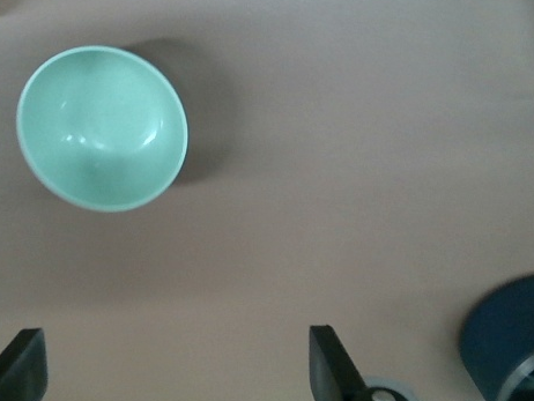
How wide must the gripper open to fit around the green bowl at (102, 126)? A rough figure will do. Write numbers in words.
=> Fourteen centimetres.
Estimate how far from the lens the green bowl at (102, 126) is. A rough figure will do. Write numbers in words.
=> Forty centimetres.
